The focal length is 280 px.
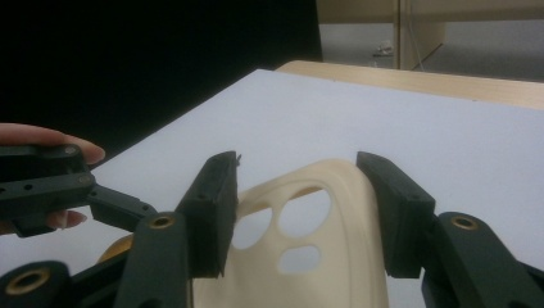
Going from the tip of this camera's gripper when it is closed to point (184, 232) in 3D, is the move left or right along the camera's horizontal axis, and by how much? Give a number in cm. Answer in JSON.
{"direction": "left", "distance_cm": 2.9}

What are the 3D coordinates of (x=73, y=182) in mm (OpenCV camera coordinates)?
(-106, 15, 148)

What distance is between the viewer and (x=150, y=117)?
98.6cm

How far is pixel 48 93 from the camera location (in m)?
0.738

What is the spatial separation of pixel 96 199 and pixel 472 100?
0.389 metres

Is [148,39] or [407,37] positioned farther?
[407,37]

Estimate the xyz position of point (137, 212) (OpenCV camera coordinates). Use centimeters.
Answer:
(-7.3, 3.2, 15.1)

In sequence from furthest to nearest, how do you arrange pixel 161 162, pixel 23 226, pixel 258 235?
pixel 161 162 > pixel 258 235 > pixel 23 226

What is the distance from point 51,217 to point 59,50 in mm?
823

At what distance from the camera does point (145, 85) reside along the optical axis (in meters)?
0.967

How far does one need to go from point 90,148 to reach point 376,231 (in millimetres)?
164

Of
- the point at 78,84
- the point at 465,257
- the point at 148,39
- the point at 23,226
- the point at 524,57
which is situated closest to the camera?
the point at 465,257

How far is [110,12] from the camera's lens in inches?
33.50

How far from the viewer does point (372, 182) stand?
0.286 feet

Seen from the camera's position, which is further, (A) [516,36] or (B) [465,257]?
(A) [516,36]

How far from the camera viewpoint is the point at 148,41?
961mm

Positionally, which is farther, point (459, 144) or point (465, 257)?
point (459, 144)

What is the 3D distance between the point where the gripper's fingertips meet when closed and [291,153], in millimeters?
227

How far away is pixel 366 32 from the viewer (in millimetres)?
2395

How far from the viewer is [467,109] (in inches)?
12.57

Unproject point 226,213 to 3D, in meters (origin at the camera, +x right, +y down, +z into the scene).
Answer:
(-0.013, 0.018, 0.082)

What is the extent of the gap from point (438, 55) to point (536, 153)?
1.865 meters

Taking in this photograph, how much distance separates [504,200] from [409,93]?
0.196 m

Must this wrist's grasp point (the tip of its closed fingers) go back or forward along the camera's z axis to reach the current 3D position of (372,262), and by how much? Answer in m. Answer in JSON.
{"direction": "back", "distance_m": 0.034}

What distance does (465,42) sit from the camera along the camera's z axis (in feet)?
6.012

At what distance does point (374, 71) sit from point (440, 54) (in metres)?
1.674

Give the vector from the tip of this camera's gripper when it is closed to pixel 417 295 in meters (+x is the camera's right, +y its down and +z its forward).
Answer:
(0.088, 0.087, 0.071)
